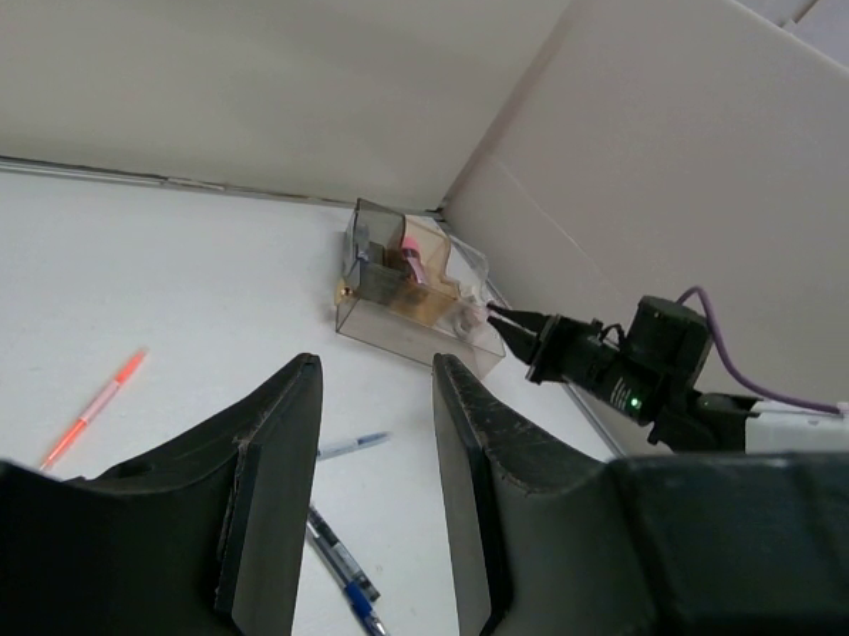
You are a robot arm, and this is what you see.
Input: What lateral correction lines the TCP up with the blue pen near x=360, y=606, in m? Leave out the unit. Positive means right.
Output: -0.026
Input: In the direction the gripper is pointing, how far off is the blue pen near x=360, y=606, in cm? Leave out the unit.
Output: 1.3
